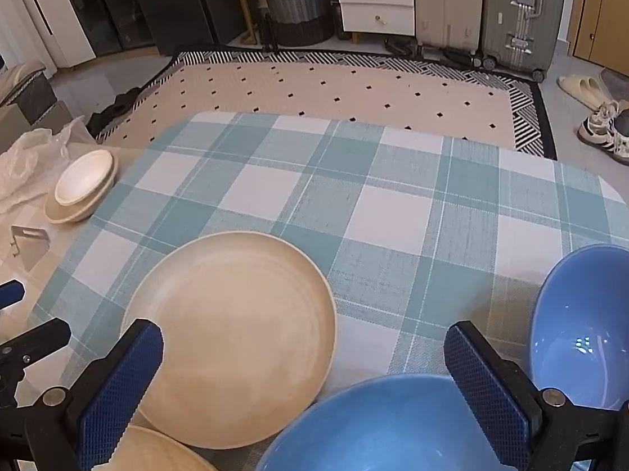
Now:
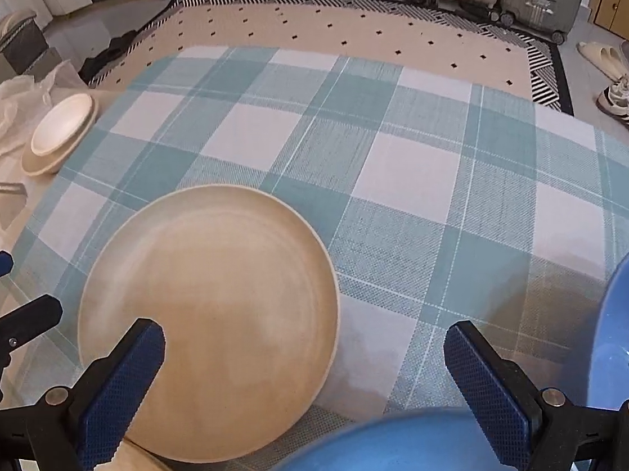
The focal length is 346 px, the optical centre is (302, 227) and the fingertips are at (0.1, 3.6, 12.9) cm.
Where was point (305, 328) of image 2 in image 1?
[307, 342]
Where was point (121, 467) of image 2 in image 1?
[154, 460]
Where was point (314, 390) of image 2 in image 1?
[315, 390]
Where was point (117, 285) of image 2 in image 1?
[150, 315]
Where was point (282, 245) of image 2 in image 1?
[289, 278]
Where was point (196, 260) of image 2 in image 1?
[219, 292]
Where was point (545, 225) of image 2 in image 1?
[506, 250]
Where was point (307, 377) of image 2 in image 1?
[309, 380]
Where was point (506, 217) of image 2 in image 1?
[471, 246]
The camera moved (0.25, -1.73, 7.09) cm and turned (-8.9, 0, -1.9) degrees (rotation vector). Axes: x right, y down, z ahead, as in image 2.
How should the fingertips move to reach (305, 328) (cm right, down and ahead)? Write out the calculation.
Match in image 1: (307, 342)
Lens distortion: small
Corrected for the turn = (307, 342) rotated by (8.9, 0, 1.9) degrees = (304, 285)
Shift in y = 285 - 328 = -43 px
Pixels from centre = 285 - 227 = 58 px
Depth = (focal length * move down - pixels from centre * move ahead) / shift = (346 * (-1.73) - 58 * 7.09) / (-43) = (-598.58 - 411.22) / (-43) = -1009.8 / (-43) = 23.5 cm
Right of the camera ≈ 0.1 cm
Down from the camera ≈ 7.1 cm
From the fingertips = (right, down, depth) - fingertips = (0.1, 7.1, 23.5) - (0.1, 3.6, 12.9) = (0.0, 3.5, 10.6) cm
Between the fingers? no
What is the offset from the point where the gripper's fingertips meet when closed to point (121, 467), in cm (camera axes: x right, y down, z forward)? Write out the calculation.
Match in image 1: (154, 460)
Lens distortion: too large to triangulate
Estimated depth ≈ 18.1 cm
Right of the camera ≈ -13.3 cm
Down from the camera ≈ 17.6 cm
From the fingertips = (right, down, depth) - fingertips = (-13.3, 17.6, 18.1) - (0.1, 3.6, 12.9) = (-13.4, 14.0, 5.2) cm
Between the fingers? no
